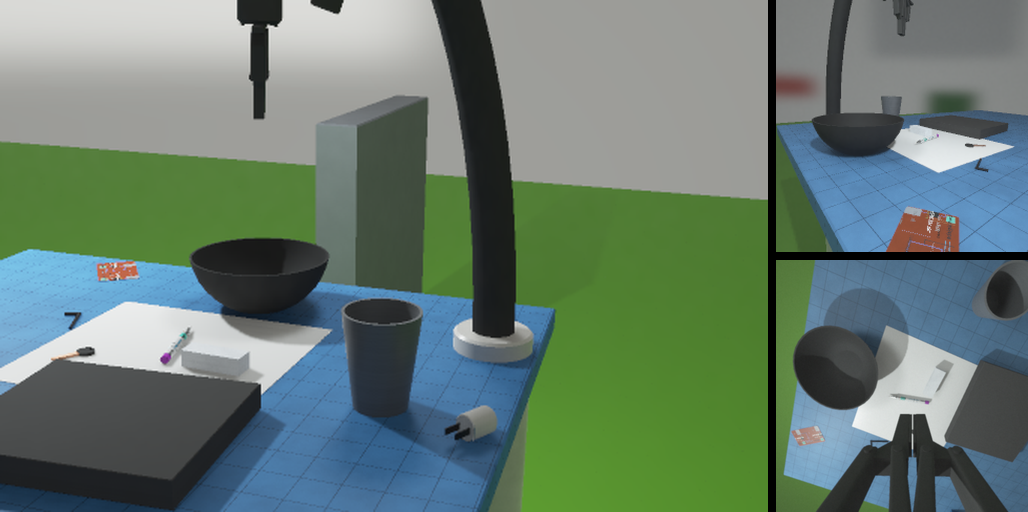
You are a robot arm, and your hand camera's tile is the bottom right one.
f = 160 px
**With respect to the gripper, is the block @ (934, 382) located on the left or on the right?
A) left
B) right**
B) right

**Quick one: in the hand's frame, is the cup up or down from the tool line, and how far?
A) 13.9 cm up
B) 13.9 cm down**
A) 13.9 cm up

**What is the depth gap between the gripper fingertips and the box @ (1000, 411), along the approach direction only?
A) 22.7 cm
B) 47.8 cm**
A) 22.7 cm

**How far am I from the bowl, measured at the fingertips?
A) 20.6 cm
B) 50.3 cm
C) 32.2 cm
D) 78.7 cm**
C) 32.2 cm

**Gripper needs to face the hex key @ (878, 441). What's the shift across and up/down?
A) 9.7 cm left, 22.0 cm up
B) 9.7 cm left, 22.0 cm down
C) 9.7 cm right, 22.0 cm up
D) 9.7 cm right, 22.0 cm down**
B) 9.7 cm left, 22.0 cm down

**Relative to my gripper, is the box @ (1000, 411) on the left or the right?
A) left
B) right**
B) right

